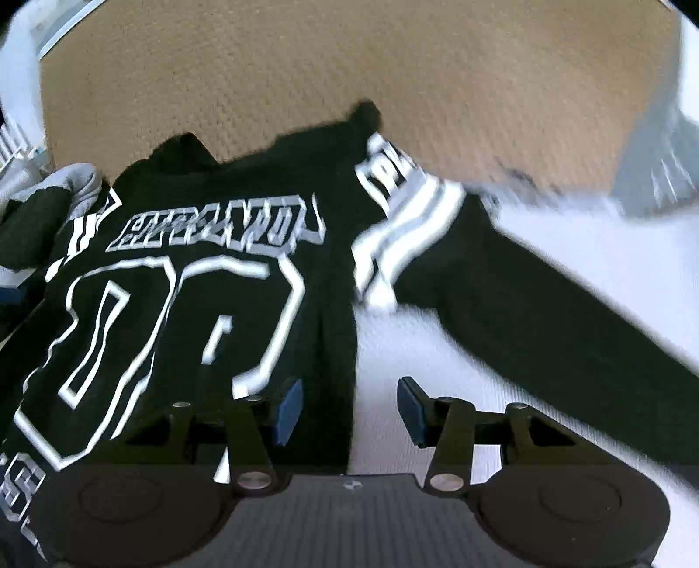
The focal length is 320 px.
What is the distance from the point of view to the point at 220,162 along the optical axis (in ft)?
1.205

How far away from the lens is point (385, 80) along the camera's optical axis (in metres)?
0.264

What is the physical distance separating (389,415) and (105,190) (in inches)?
22.78

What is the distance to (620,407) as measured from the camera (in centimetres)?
14.2

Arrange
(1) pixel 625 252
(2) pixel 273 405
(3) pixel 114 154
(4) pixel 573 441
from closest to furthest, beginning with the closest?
(4) pixel 573 441, (2) pixel 273 405, (1) pixel 625 252, (3) pixel 114 154

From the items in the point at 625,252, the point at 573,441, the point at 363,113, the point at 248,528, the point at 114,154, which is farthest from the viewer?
the point at 114,154

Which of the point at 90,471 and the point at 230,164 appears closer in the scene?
the point at 90,471

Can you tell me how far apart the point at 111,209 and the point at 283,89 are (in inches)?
10.70

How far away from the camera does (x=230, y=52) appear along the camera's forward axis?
0.272 meters

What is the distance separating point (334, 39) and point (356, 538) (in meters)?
0.372

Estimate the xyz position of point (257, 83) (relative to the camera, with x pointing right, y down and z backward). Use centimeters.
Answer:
(-10.0, -25.9, -29.4)

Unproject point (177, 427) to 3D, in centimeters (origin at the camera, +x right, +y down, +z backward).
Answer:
(-4.3, 2.9, -7.2)

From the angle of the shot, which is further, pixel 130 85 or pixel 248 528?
pixel 130 85

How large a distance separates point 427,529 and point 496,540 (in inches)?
0.46

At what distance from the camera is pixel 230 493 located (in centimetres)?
5.2

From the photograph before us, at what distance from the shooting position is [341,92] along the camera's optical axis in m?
0.283

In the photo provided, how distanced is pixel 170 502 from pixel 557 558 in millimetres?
66

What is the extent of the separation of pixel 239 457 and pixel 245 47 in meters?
0.398

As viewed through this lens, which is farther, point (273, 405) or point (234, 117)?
point (234, 117)

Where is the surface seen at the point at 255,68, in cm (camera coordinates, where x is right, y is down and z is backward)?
(-10.3, -27.5, -28.2)

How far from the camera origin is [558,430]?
0.233 feet

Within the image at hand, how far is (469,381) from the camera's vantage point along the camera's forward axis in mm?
180

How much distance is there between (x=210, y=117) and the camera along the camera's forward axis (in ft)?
1.090
